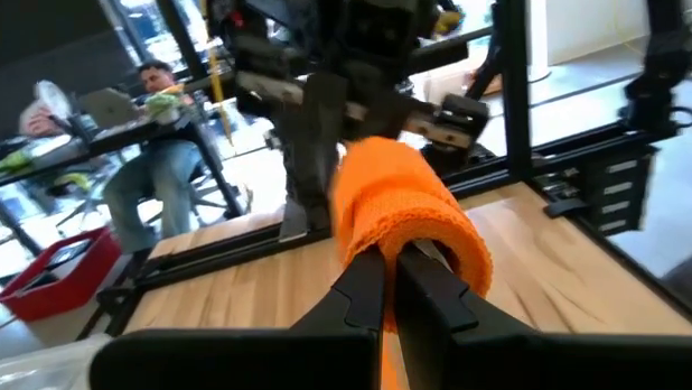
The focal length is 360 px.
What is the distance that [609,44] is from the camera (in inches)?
125.27

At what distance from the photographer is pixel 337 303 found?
68 mm

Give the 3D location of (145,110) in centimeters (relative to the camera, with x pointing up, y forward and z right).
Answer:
(44.7, 191.0, -106.5)

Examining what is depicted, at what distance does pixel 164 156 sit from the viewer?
2.237 m

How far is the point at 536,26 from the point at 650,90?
3039mm

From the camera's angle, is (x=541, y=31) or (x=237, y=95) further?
(x=541, y=31)

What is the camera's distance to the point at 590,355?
1.32 inches

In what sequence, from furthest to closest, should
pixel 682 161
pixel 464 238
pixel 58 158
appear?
1. pixel 58 158
2. pixel 682 161
3. pixel 464 238

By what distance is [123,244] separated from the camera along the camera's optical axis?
2.239m

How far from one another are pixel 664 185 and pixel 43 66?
4269 mm

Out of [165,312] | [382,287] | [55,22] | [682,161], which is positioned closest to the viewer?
[382,287]

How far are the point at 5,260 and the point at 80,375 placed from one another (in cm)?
364.3

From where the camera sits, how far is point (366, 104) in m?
0.251

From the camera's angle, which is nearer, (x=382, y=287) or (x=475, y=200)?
(x=382, y=287)

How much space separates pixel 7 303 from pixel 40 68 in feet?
6.397

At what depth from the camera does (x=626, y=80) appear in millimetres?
2657

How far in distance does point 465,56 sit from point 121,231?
7.275 feet

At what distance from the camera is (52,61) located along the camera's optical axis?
115.94 inches

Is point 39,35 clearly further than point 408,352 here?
Yes

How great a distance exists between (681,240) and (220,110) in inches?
66.23

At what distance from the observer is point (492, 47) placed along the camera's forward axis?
55.7cm

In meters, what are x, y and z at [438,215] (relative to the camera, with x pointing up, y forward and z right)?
(-0.006, 0.097, 0.025)

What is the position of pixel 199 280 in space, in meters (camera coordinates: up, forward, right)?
(-0.159, 0.669, -0.272)
